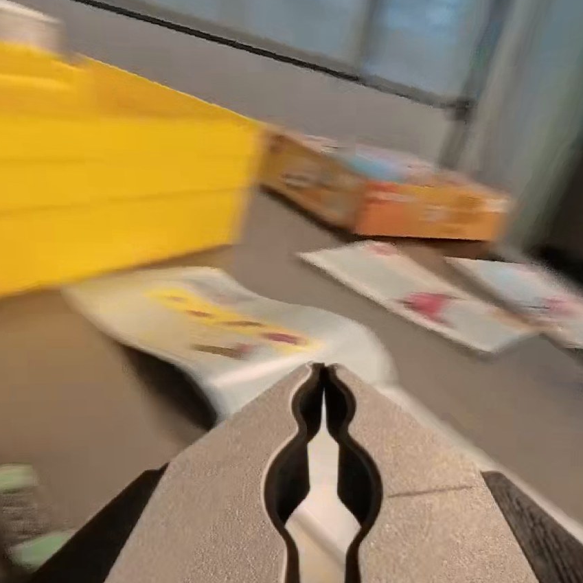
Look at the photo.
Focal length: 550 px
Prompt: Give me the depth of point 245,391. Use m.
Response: 0.276

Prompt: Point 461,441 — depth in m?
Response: 0.306

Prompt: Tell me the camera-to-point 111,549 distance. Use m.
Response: 0.076

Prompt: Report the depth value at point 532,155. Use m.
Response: 3.587

